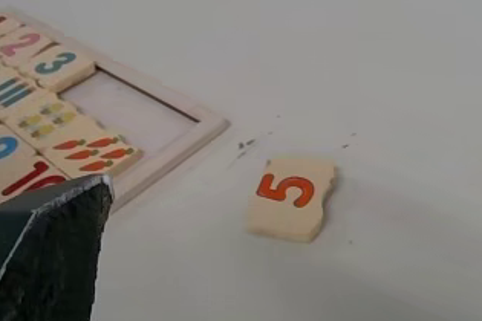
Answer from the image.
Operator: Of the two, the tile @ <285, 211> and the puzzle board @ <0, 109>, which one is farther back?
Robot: The puzzle board.
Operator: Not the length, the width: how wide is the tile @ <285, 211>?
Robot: 1.0 inches.
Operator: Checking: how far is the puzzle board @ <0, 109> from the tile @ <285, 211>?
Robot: 6.1 inches.
